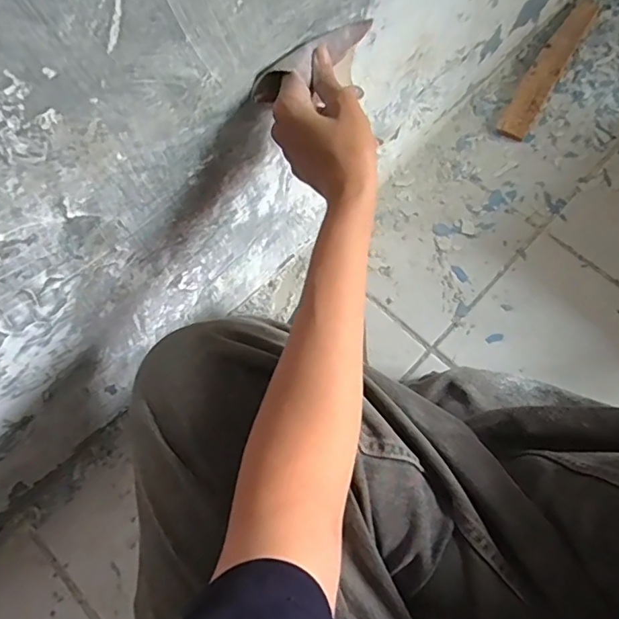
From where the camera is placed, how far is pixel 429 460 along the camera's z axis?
385 mm

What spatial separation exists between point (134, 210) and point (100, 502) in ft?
1.066

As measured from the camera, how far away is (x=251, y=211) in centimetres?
48.0

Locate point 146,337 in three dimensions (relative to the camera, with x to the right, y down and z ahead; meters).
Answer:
(-0.149, 0.026, 0.505)

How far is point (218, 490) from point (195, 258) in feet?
0.689

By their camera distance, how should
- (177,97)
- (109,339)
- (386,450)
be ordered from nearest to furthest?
(177,97), (386,450), (109,339)

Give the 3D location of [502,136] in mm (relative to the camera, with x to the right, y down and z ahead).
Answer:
(252, -226, 650)

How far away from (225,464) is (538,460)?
251mm

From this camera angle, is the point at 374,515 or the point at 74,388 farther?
the point at 74,388

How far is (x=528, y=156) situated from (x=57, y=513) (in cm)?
66.2

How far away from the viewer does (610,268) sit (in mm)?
572

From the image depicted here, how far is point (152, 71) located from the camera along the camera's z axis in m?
0.302

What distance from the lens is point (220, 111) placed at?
0.364 metres

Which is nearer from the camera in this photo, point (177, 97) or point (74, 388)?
point (177, 97)

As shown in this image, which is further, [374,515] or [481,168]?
[481,168]

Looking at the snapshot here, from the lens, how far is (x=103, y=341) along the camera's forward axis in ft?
1.499

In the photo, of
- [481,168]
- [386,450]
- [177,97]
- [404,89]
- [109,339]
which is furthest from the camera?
[481,168]

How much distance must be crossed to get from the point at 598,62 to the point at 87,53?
686 millimetres

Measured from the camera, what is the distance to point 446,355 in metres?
0.562

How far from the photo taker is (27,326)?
378 mm

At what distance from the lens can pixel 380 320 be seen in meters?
0.584

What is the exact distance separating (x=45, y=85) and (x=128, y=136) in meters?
0.062

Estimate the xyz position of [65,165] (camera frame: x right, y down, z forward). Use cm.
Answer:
(-13.6, -8.1, 30.7)
